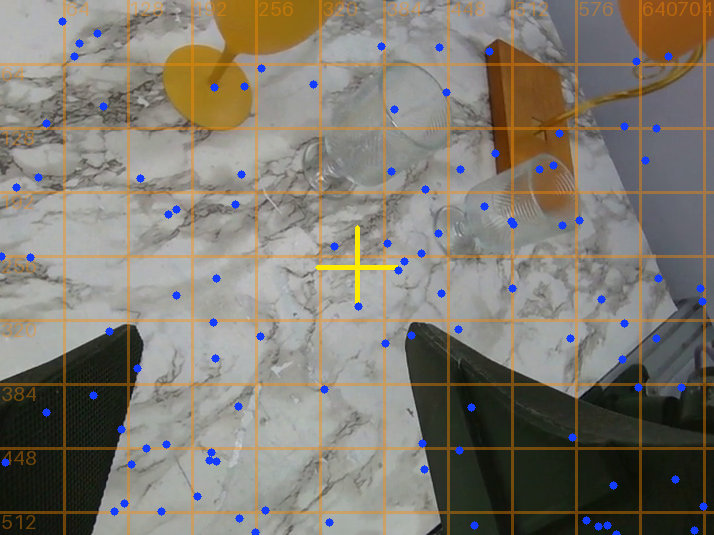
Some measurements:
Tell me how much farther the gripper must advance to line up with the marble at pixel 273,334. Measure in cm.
11.9
